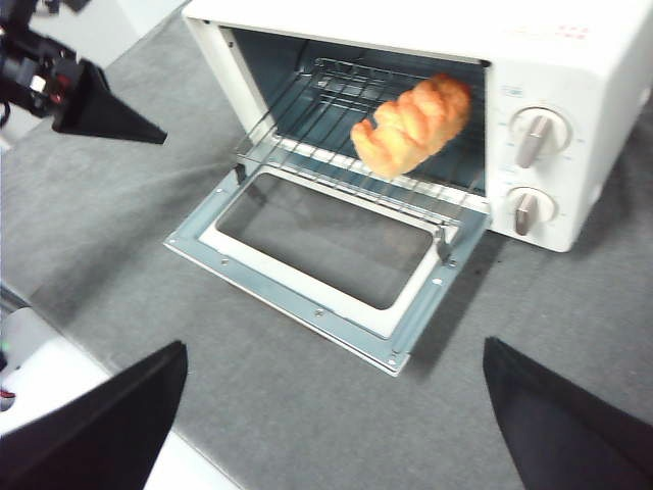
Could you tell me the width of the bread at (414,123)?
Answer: Something like 5.7 cm.
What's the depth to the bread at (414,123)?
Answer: Approximately 37.4 cm.
